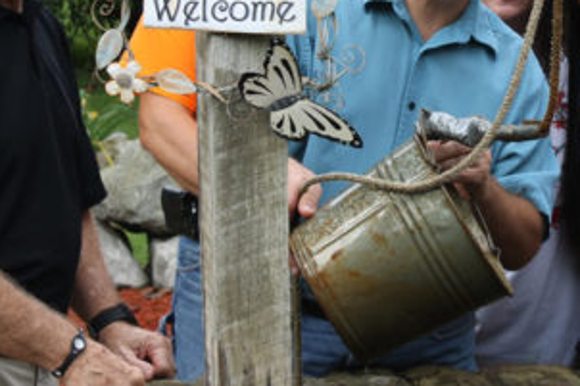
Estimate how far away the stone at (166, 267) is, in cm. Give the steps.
Endpoints: (170, 238), (164, 290)
Actual span ≈ 21.8 cm
Span in the image = √((170 - 164)² + (290 - 238)²) = 52 px
Focal length ≈ 1380 px
Distance = focal length · actual span / span in the image = 1380 · 21.8 / 52 = 578.5 cm
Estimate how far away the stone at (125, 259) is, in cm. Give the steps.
Endpoints: (99, 220), (123, 288)
Actual span ≈ 29.7 cm
Span in the image = √((123 - 99)² + (288 - 220)²) = 72 px
Distance = focal length · actual span / span in the image = 1380 · 29.7 / 72 = 569.2 cm
